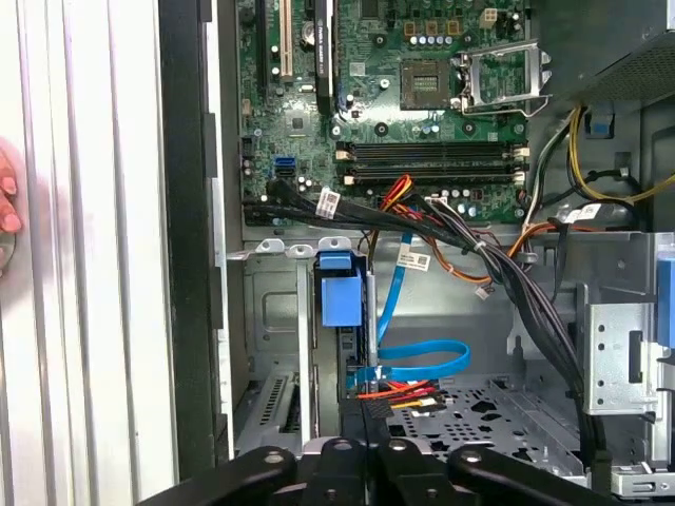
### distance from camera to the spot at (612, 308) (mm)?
~220 mm

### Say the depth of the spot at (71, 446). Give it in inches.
~15.2 in

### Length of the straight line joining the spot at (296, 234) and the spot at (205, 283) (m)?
~0.171 m

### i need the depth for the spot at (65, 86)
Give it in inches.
~14.5 in

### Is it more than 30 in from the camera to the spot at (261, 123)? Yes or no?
no

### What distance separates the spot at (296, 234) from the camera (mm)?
~369 mm

